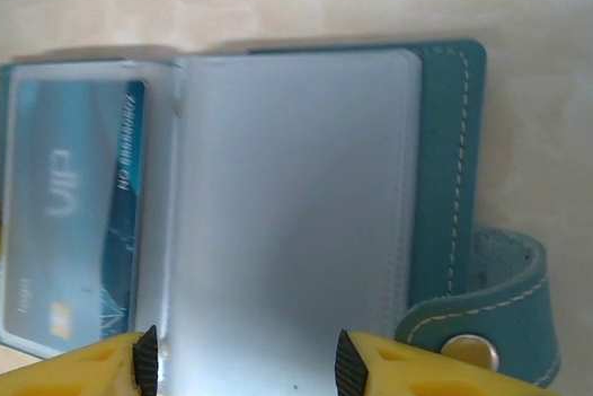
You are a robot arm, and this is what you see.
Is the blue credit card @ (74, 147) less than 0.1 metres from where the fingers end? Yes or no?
Yes.
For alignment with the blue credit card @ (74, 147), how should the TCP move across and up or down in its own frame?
0.052 metres left, 0.025 metres up.
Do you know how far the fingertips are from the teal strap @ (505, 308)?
About 0.052 metres.
